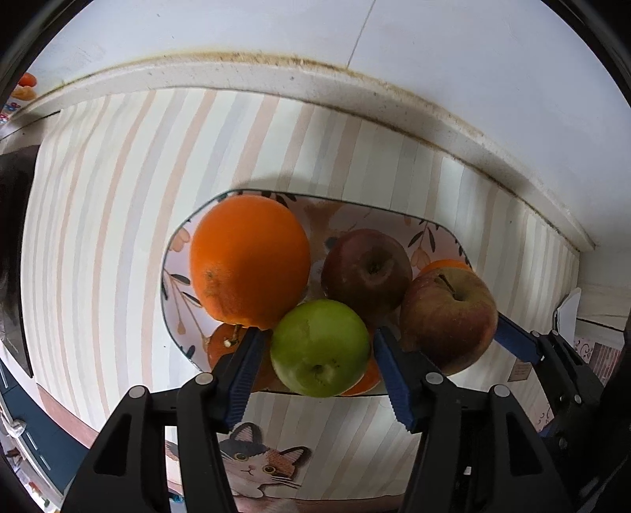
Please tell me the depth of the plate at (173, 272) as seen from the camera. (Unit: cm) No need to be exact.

Estimated at 16 cm.

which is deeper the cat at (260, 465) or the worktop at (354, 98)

It's the cat.

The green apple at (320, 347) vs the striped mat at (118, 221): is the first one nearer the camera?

yes

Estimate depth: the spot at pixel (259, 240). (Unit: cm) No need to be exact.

12 cm from the camera.

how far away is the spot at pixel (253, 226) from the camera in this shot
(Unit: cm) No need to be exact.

Roughly 12 cm from the viewpoint.

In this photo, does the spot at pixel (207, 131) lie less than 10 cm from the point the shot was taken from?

no

